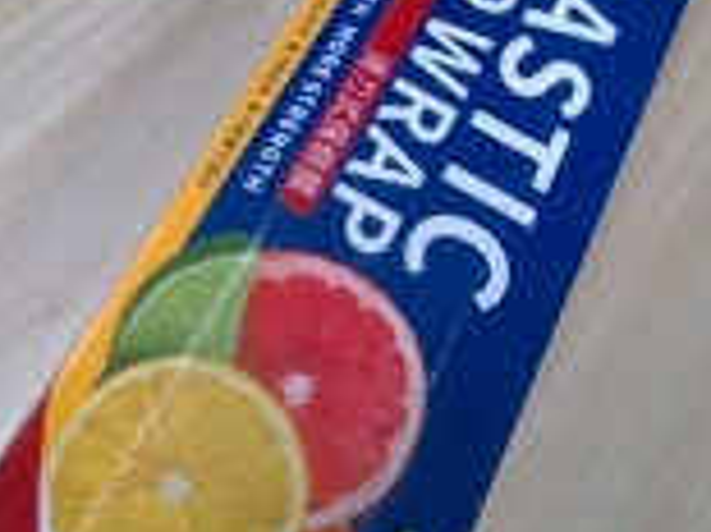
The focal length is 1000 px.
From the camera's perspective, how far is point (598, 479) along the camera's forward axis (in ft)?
0.586

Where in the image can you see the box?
(305,405)

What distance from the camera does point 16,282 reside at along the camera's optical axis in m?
0.169

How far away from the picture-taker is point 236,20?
0.204 meters

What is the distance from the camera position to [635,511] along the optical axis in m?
0.178

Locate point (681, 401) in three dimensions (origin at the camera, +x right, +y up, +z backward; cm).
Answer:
(6.0, -2.6, -19.0)

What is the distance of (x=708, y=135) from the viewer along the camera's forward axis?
22.0cm

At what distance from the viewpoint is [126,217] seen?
0.179 m

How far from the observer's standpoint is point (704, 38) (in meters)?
0.232

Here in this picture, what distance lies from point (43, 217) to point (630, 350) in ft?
0.365

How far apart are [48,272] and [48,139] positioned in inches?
1.08

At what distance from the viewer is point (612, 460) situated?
0.594 ft

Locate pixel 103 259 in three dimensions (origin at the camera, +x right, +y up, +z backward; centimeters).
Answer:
(-4.5, 0.1, -17.4)

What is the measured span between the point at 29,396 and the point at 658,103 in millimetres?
143

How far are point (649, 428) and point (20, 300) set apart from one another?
0.378 feet
